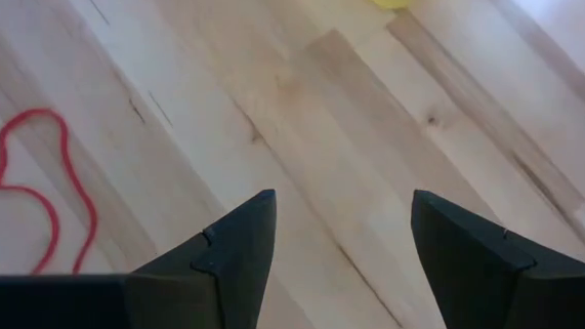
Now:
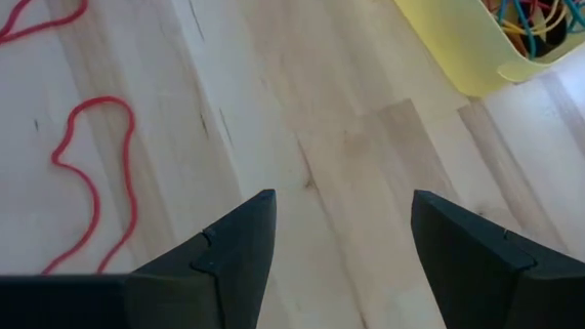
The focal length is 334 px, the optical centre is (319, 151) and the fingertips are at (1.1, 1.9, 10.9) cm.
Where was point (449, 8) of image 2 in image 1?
out of view
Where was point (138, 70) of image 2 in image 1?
[53, 75]
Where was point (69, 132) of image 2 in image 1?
[3, 156]
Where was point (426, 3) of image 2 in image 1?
out of view
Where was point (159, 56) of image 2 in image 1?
[71, 56]
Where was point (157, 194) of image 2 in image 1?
[110, 189]
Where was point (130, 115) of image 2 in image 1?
[60, 121]
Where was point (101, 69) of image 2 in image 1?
[15, 84]
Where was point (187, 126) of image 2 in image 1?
[121, 116]
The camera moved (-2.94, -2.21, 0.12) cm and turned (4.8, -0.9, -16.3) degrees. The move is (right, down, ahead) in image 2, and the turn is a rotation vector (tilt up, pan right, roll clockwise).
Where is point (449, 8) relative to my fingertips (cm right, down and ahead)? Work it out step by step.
Same point in image 1: out of view, so can't triangulate
Depth by eye ≈ 21.1 cm
Right of the camera = (x − centre x) × depth ÷ focal length = (449 − 319) × 21.1 ÷ 334 = 8.2 cm
Down from the camera = (y − centre y) × depth ÷ focal length = (8 − 151) × 21.1 ÷ 334 = -9.0 cm
From the fingertips = (right, down, depth) − fingertips = (8.2, -9.0, 21.1) − (1.1, 1.9, 10.9) = (7.1, -10.9, 10.2) cm
Is that point where the fingertips would close? no
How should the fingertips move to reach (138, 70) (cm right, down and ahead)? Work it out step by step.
Same point in image 1: (53, 75)
Lens distortion: small
With the camera's turn undone = (53, 75) rotated by (-4.8, 0.9, 16.3) degrees = (94, 36)
Shift in x = 94 − 138 = -44 px
Pixels from centre = 94 − 319 = -225 px
Depth = (focal length × move right − pixels from centre × move ahead) ÷ shift = (334 × (-2.94) − (-225) × 0.12) ÷ (-44) = (-981.96 − (-27)) ÷ (-44) = -954.96 ÷ (-44) = 21.7 cm
Right of the camera = (x − centre x) × depth ÷ focal length = (138 − 319) × 21.7 ÷ 334 = -11.8 cm
Down from the camera = (y − centre y) × depth ÷ focal length = (70 − 151) × 21.7 ÷ 334 = -5.3 cm
From the fingertips = (right, down, depth) − fingertips = (-11.8, -5.3, 21.7) − (1.1, 1.9, 10.9) = (-12.9, -7.2, 10.8) cm
Is that point where the fingertips would close? no
